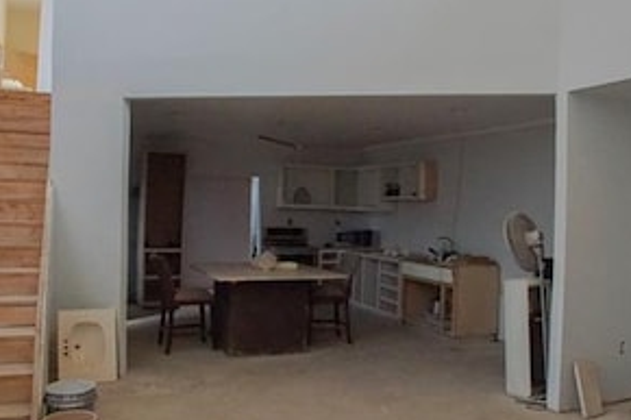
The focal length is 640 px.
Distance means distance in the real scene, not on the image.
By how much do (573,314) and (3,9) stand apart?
1042cm

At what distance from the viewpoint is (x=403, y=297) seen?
812 centimetres

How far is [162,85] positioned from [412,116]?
2486 mm

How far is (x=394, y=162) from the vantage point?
9249 mm

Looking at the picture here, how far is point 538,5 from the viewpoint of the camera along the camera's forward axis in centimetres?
468

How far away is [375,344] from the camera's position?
6.67 metres

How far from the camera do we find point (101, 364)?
5253 millimetres

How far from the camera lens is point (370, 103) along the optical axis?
18.5 feet

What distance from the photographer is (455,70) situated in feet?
16.3

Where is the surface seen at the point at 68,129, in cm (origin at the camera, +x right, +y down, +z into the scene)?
(-207, -68, 549)

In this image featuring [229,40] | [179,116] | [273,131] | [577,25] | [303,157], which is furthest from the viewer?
[303,157]

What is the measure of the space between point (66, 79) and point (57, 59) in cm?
18

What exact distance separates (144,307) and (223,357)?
3.03 m

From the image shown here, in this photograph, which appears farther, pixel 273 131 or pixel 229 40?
pixel 273 131

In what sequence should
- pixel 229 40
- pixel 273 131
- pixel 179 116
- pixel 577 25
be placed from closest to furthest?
pixel 577 25
pixel 229 40
pixel 179 116
pixel 273 131

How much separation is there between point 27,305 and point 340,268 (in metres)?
4.70

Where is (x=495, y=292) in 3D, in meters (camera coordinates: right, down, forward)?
(2.07, 0.95, 7.20)

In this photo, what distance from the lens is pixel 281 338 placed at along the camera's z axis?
20.5 feet

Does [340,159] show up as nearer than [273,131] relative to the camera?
No

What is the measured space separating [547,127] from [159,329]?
4.69 meters

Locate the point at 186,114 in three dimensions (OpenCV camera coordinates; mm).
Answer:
(-1324, -986, 6665)

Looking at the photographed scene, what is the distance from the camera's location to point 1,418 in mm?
3588

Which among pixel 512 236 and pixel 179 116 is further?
pixel 179 116
